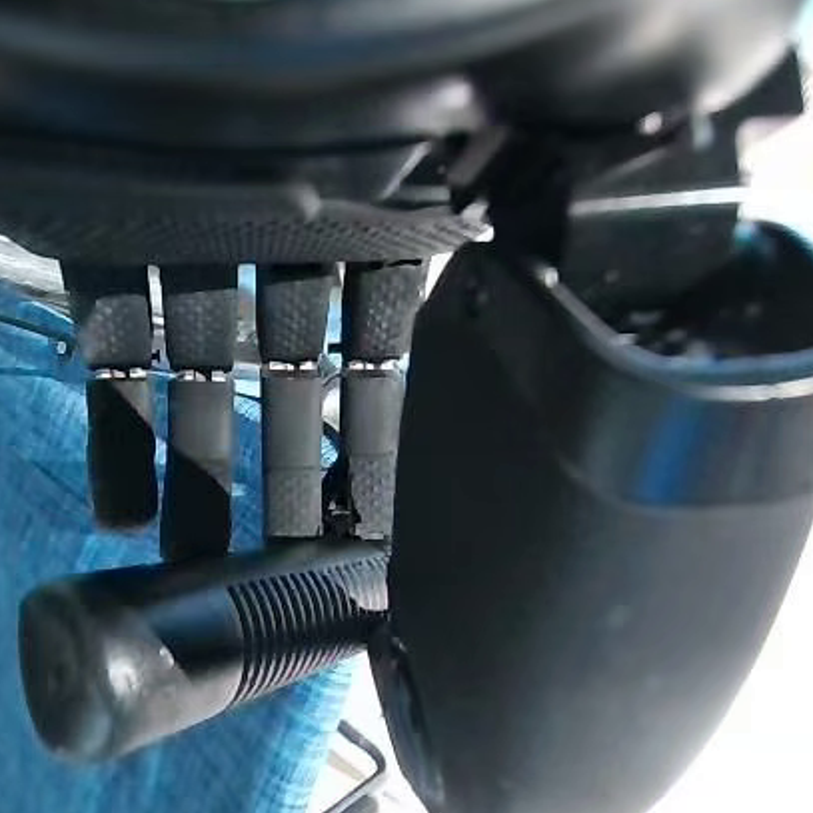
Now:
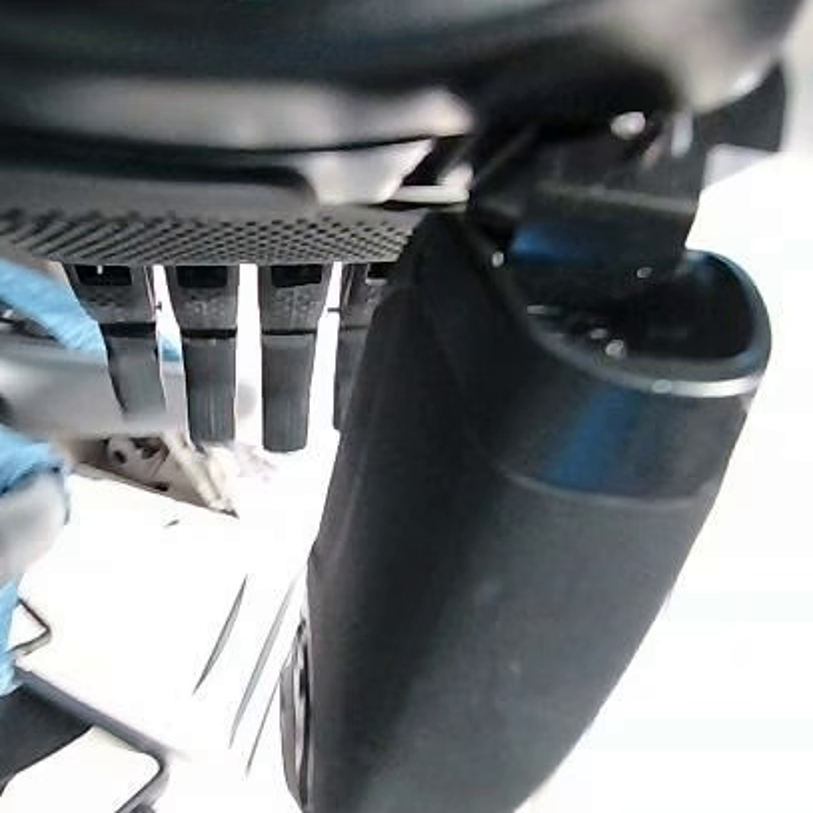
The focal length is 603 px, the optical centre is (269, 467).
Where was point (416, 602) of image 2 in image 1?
on the gripper
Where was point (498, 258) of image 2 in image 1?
on the gripper
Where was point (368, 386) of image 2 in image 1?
on the gripper
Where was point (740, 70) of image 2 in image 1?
on the gripper
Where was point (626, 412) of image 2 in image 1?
on the gripper
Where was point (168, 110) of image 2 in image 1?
moved
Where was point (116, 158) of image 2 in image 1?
on the gripper
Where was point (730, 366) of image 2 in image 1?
on the gripper
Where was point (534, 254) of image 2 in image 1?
on the gripper
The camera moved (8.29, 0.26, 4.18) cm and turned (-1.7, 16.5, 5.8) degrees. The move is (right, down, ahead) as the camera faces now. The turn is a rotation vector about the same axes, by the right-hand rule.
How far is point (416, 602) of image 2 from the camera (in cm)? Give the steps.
Match in image 1: it moves with the camera, so can't triangulate
Depth by eye ≈ 6.0 cm
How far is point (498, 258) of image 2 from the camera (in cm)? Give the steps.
Match in image 1: it moves with the camera, so can't triangulate
Depth by eye ≈ 5.2 cm
